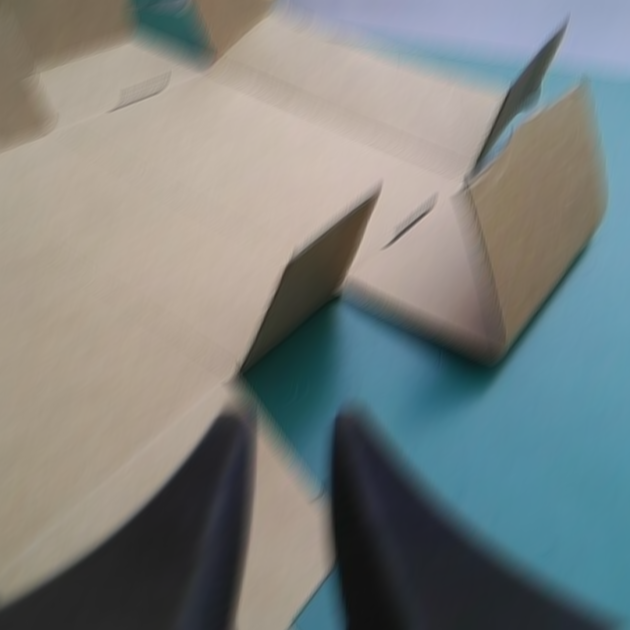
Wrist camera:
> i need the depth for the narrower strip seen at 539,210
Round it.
approx. 38 cm
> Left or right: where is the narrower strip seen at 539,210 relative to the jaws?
right
